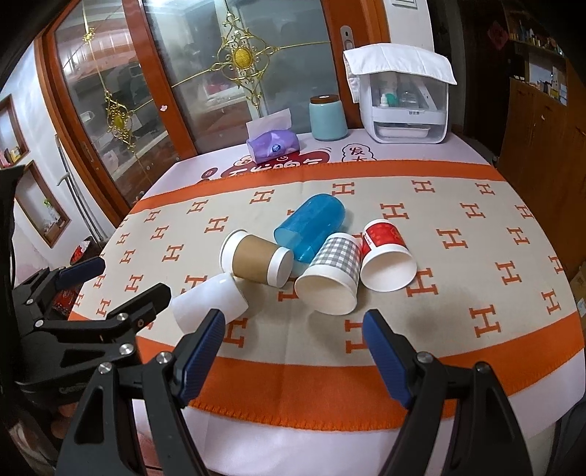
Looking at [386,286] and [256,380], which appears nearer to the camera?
[256,380]

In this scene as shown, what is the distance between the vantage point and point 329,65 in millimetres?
533

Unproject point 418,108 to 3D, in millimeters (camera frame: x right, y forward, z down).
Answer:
(333, 439, -383)

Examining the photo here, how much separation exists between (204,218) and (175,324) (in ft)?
0.81

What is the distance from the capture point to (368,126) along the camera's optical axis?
1.773ft

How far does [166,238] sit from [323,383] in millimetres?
432

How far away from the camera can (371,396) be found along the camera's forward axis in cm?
19.0

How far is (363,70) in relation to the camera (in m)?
0.38

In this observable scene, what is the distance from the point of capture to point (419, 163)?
0.45 meters

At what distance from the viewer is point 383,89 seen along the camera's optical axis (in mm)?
433

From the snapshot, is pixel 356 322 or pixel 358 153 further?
pixel 358 153

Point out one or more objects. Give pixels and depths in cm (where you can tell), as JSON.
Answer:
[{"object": "brown sleeved cup", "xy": [256, 260], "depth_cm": 27.4}, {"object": "grey checked cup", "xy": [332, 278]}, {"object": "white cup", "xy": [209, 302], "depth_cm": 25.2}, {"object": "red cup", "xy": [386, 253], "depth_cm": 22.8}, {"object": "blue plastic cup", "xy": [311, 227], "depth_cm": 29.6}]

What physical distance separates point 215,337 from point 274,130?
0.59 meters

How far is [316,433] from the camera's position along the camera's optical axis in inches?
6.89

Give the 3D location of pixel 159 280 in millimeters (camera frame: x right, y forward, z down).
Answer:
(-250, 364, 53)

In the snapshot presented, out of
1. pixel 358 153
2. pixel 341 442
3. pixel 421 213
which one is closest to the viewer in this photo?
pixel 341 442

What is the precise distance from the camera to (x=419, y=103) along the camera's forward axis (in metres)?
0.43

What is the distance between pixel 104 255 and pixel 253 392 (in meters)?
0.59
